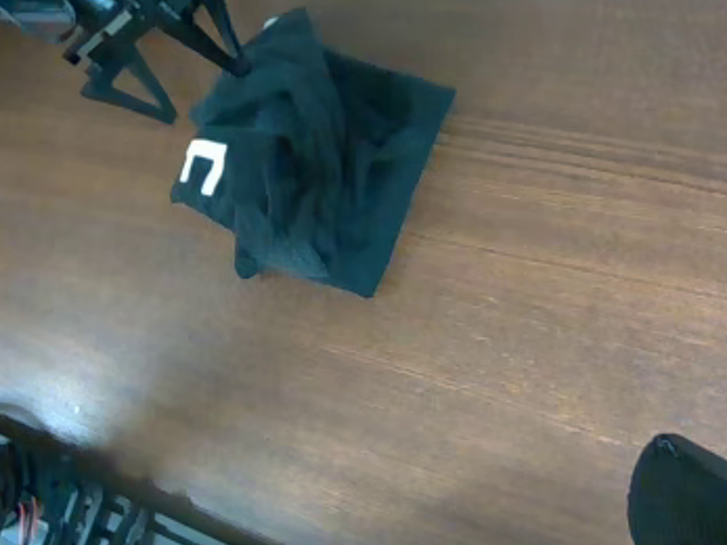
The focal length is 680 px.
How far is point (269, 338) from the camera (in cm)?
54.6
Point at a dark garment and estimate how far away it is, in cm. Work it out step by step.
Location: (325, 122)
Opposite edges: (258, 269), (341, 56)
Size in the image = sqrt((341 - 258)^2 + (269 - 56)^2) = 229 px
Actual size: about 19.9 cm
Depth = focal length * actual size / size in the image = 680 * 19.9 / 229 = 59.1 cm
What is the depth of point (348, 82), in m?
0.581
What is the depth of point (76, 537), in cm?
51.8
